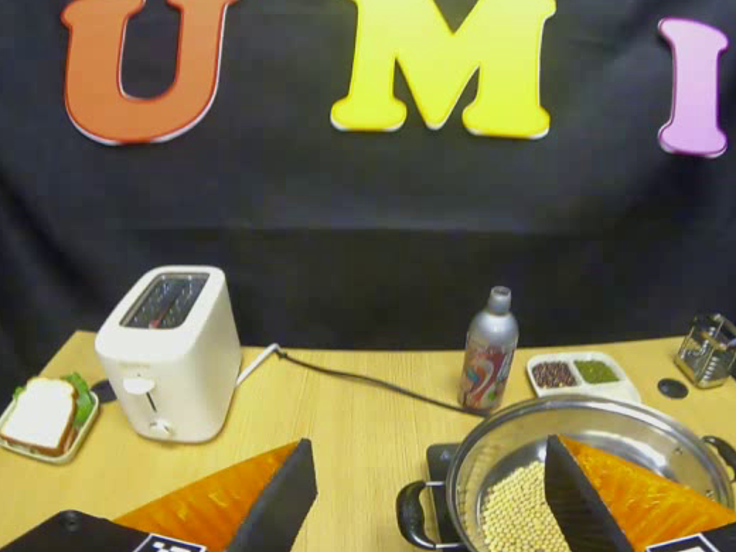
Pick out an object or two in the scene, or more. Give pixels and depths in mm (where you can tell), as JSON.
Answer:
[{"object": "small tray", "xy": [53, 455]}, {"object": "wooden bench", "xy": [331, 422], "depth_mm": 483}, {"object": "pot", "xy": [518, 521], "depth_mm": 334}, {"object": "white toaster", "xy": [171, 354], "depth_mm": 391}]

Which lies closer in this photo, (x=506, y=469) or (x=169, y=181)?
(x=506, y=469)

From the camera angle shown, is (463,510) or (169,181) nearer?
(463,510)

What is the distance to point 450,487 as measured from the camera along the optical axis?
31.5 centimetres

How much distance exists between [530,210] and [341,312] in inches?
14.63

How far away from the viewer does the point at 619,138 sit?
2.146 ft

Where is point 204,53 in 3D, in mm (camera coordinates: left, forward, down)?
(262, 578, -372)

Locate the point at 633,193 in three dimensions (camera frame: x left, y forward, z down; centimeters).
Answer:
(-46.9, 69.5, -16.8)

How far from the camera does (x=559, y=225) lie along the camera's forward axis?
719mm

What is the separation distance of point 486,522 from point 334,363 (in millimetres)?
317

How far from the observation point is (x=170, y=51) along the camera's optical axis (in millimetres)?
576

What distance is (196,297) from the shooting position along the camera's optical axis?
49.7cm

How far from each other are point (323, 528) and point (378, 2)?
29.56 inches

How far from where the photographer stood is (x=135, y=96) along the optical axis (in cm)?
60.2

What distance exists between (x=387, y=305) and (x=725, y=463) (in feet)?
1.89

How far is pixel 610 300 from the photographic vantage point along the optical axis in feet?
2.56

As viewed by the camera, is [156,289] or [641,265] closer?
[156,289]

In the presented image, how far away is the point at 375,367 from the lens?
0.59 meters
